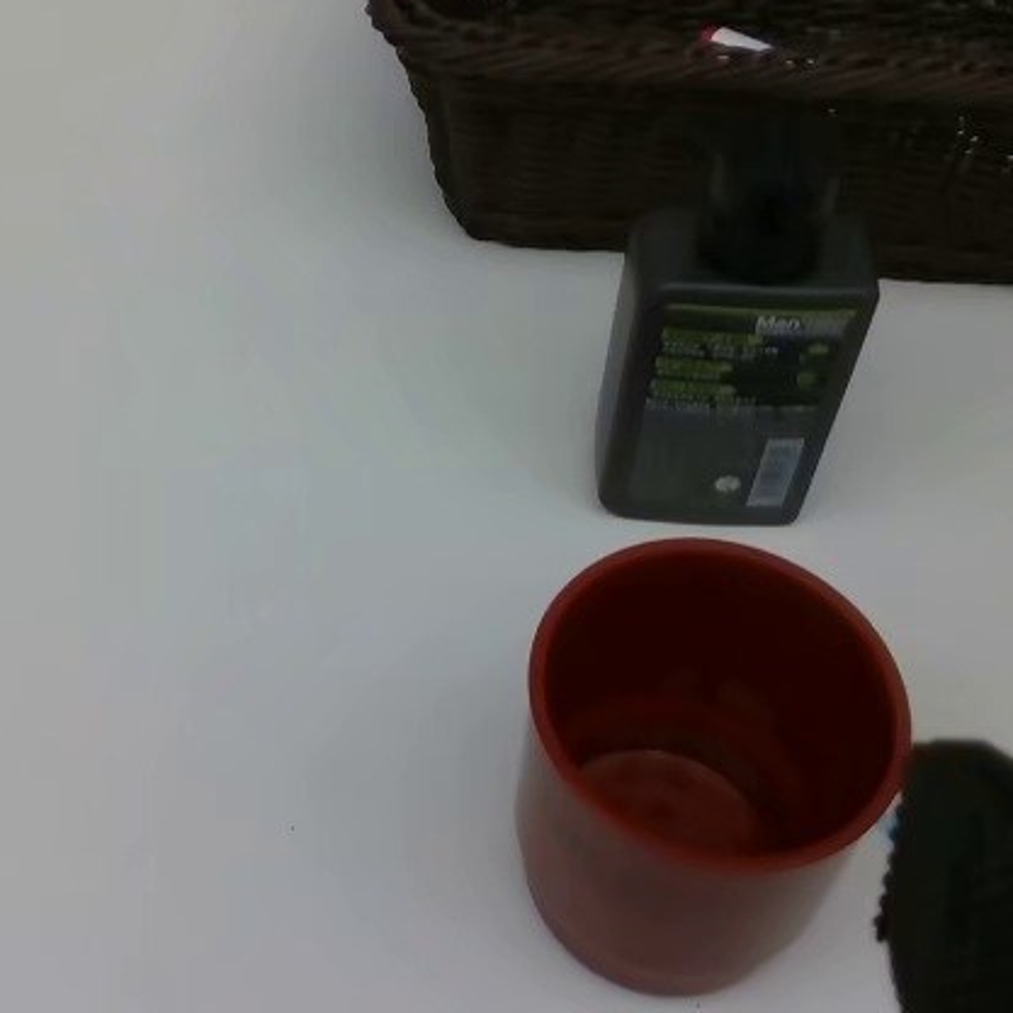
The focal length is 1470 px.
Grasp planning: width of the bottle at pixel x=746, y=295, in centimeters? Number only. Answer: 6.6
